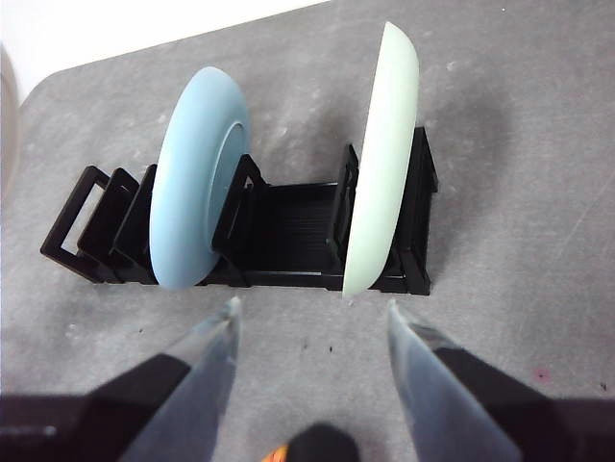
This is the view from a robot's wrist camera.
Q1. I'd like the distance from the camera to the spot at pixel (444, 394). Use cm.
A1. 9.3 cm

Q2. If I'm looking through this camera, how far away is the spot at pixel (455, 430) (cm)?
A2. 8.9 cm

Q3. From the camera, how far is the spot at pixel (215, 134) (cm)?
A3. 32.5 cm

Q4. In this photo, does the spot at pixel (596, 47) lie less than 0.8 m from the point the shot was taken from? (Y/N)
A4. Y

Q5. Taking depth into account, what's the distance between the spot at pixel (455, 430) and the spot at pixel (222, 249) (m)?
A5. 0.322 m

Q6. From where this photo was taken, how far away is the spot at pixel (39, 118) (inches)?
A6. 32.1 in

